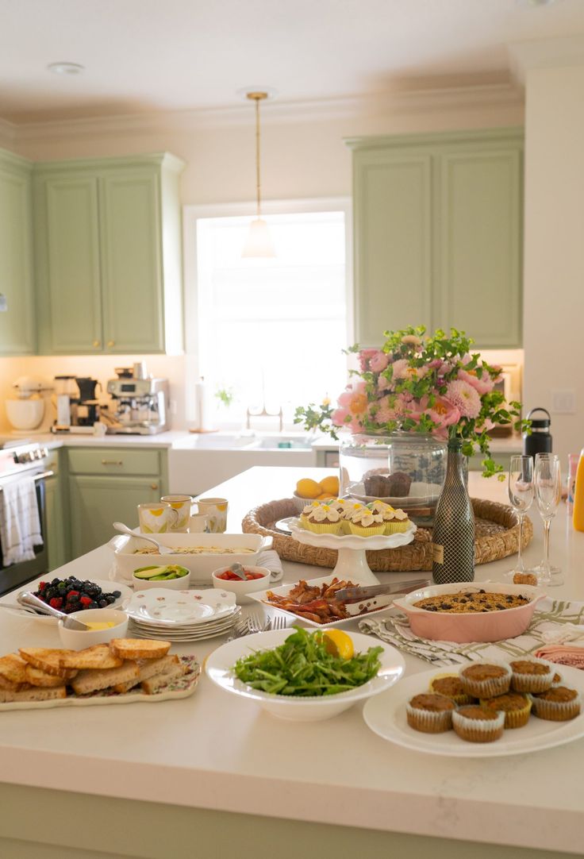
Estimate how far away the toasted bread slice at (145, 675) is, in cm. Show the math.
Endpoints: (112, 692), (180, 659)
True size: about 11.2 cm
Size in pixels = sqrt((180 - 112)^2 + (692 - 659)^2) = 76 px
Focal length: about 830 px
Distance = focal length * true size / size in pixels = 830 * 11.2 / 76 = 122.3 cm
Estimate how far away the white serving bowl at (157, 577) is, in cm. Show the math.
Endpoints: (132, 578), (190, 576)
True size: about 11.5 cm
Size in pixels = sqrt((190 - 132)^2 + (578 - 576)^2) = 58 px
Distance = focal length * true size / size in pixels = 830 * 11.5 / 58 = 164.6 cm
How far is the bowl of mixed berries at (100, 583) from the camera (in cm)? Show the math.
Endpoints: (23, 608), (132, 592)
True size: about 19.9 cm
Size in pixels = sqrt((132 - 23)^2 + (608 - 592)^2) = 110 px
Distance = focal length * true size / size in pixels = 830 * 19.9 / 110 = 150.2 cm
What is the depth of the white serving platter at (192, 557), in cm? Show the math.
Endpoints: (112, 549), (269, 549)
True size: about 32.7 cm
Size in pixels = 269 - 112 = 157 px
Distance = focal length * true size / size in pixels = 830 * 32.7 / 157 = 172.9 cm
